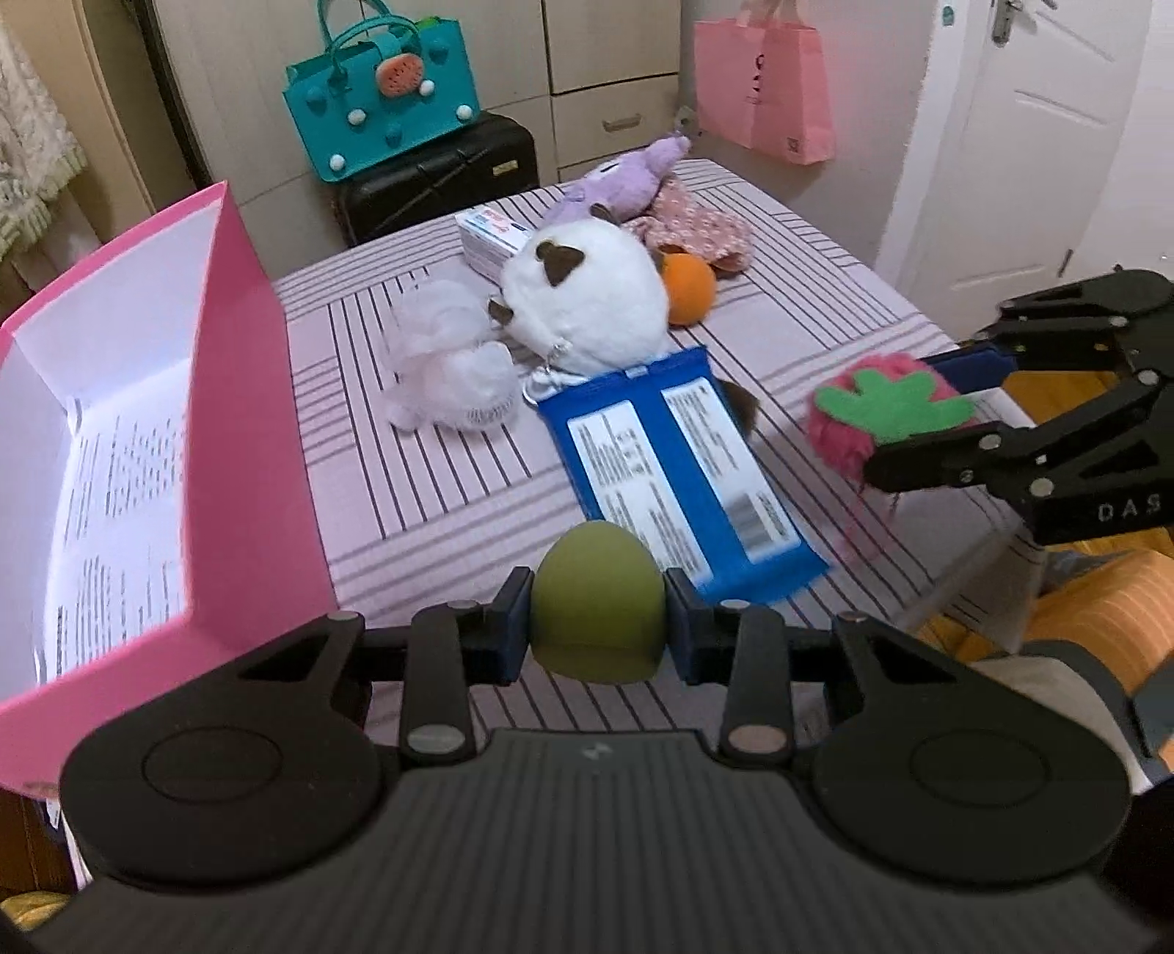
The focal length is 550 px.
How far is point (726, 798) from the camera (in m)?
0.048
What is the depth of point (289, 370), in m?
0.294
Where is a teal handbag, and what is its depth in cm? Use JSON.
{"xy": [368, 100], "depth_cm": 67.2}
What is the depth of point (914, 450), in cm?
15.5
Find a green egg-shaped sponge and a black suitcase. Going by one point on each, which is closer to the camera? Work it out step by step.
Green egg-shaped sponge: at (596, 597), depth ≈ 13.5 cm
Black suitcase: at (486, 160), depth ≈ 81.9 cm
Depths: 13.5 < 81.9
Closer: green egg-shaped sponge
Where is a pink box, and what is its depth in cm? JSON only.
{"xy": [161, 544], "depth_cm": 22.2}
